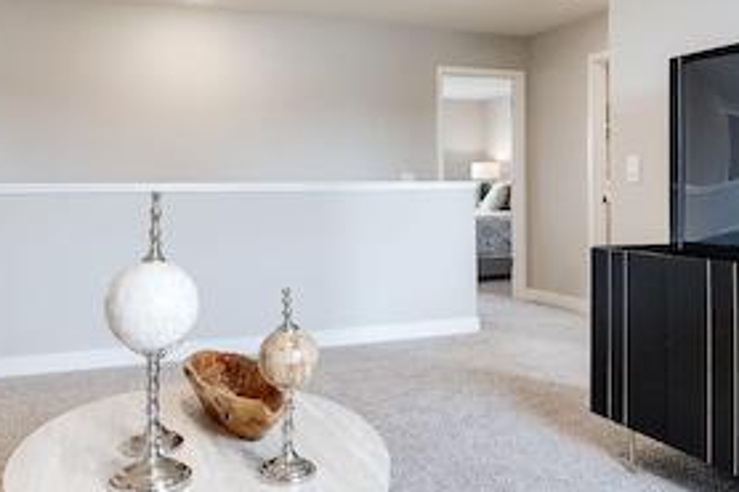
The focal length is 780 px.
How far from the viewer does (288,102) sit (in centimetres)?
605

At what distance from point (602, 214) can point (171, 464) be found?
16.2 feet

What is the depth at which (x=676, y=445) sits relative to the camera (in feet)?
8.21

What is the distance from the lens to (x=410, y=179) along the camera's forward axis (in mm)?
6362

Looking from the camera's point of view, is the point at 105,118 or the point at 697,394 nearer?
the point at 697,394

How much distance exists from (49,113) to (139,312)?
14.7 ft

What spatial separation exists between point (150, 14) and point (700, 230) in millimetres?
4427

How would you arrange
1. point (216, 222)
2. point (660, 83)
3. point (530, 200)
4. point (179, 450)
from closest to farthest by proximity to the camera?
point (179, 450), point (660, 83), point (216, 222), point (530, 200)

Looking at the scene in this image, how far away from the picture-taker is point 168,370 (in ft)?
14.2

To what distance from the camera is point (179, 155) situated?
5.83m

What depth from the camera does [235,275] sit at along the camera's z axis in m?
4.80

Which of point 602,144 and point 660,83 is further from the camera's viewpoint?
point 602,144

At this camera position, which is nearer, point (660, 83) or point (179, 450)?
point (179, 450)

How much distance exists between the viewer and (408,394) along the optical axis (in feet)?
12.4

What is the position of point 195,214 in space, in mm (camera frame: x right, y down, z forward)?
(-1005, -196, 4702)

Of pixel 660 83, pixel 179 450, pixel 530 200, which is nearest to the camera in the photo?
pixel 179 450

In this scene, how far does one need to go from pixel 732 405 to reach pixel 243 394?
4.74 feet

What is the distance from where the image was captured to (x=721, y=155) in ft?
8.06

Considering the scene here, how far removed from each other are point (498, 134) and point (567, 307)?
5.42 metres

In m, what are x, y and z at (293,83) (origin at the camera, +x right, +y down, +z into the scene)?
(-0.56, -1.26, 6.06)

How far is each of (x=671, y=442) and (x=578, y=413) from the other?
0.90m

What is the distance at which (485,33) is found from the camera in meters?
6.55

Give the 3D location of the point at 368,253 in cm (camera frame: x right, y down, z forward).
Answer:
(1, 4, 511)
